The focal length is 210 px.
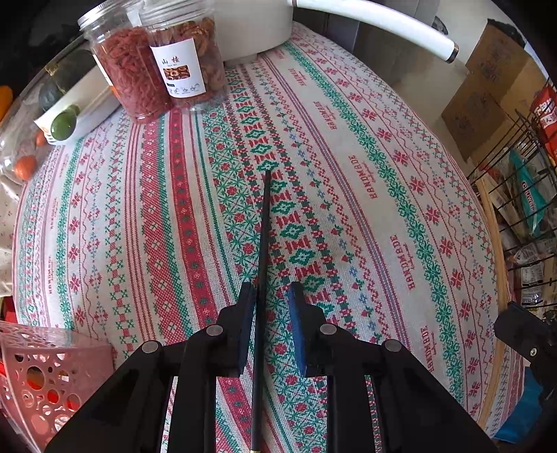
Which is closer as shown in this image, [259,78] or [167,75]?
[167,75]

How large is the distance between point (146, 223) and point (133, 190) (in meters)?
0.037

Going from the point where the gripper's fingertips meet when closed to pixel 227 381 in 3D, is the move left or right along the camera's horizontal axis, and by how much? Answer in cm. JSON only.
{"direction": "left", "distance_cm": 2.8}

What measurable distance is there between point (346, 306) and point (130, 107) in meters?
0.257

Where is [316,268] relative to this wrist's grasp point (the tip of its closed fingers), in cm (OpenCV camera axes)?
(2.8, -1.4, 0.1)

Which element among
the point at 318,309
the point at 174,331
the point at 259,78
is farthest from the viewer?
the point at 259,78

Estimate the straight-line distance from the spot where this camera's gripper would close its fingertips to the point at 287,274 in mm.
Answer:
14

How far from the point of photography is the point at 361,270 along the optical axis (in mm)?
130

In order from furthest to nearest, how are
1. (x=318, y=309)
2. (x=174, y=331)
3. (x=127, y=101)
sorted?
1. (x=127, y=101)
2. (x=174, y=331)
3. (x=318, y=309)

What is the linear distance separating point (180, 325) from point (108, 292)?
0.227 ft

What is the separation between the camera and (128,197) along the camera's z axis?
0.149 m

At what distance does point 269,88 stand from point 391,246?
190 millimetres

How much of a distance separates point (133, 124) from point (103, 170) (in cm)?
6.3

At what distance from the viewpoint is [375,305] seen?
12.3 cm

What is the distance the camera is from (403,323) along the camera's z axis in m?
0.117

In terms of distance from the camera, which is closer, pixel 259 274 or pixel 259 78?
pixel 259 274

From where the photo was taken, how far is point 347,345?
69mm

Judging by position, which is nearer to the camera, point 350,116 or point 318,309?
point 318,309

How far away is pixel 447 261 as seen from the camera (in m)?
0.128

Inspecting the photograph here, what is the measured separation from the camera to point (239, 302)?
9.8 cm

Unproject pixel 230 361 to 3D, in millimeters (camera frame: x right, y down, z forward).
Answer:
(-15, 45, 66)

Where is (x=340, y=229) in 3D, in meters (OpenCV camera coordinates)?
(0.046, -0.004, 0.139)

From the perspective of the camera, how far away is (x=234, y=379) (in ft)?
0.360

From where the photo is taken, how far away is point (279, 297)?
12.7cm

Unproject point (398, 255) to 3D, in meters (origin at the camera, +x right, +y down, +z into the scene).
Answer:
(0.089, 0.015, 0.132)

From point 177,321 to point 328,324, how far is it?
0.315 ft

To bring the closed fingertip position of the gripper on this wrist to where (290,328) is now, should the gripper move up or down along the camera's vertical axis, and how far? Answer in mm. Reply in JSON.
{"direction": "down", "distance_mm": 22}
